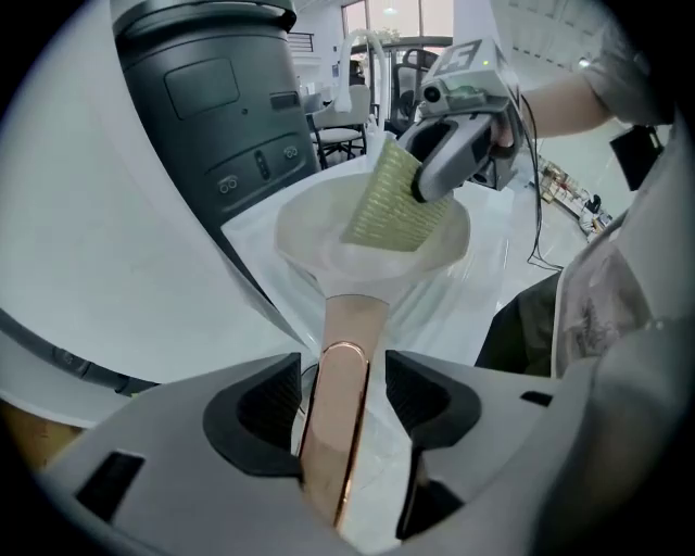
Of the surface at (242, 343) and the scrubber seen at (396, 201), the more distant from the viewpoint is the surface at (242, 343).
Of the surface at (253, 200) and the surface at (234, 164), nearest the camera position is the surface at (234, 164).
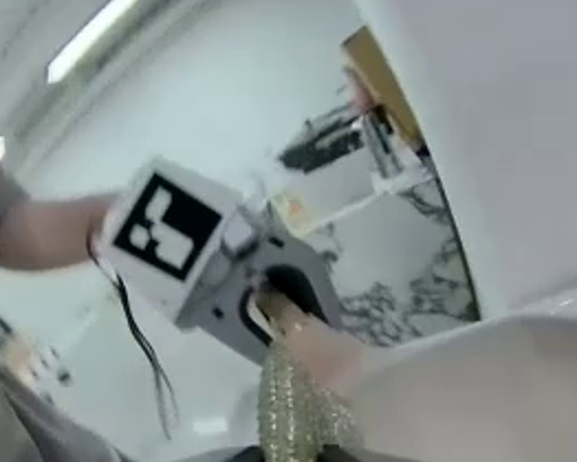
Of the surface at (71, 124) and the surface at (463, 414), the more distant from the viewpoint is the surface at (71, 124).
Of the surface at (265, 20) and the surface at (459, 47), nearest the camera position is the surface at (459, 47).
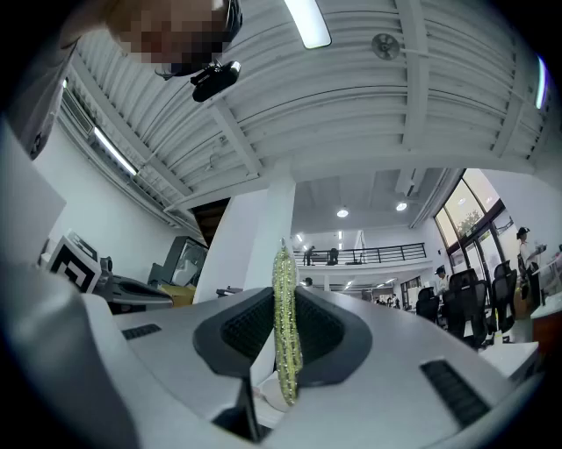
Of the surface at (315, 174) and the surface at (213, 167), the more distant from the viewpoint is the surface at (213, 167).
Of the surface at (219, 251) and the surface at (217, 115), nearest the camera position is the surface at (217, 115).
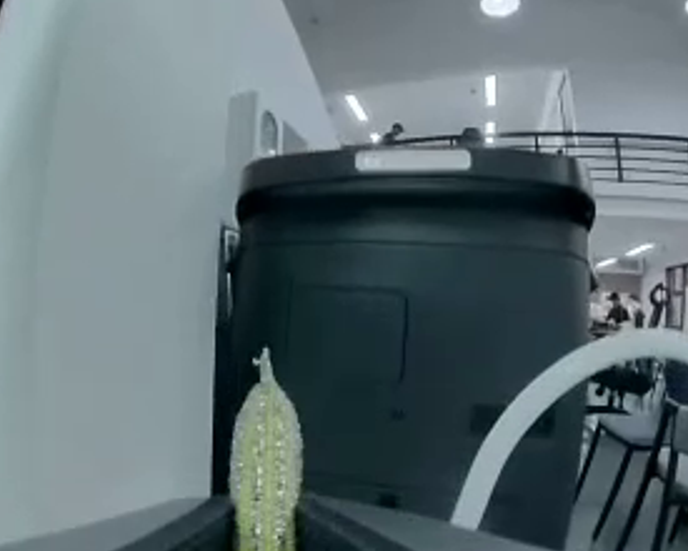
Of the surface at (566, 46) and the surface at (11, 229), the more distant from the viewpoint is the surface at (566, 46).
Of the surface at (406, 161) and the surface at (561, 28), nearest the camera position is the surface at (406, 161).
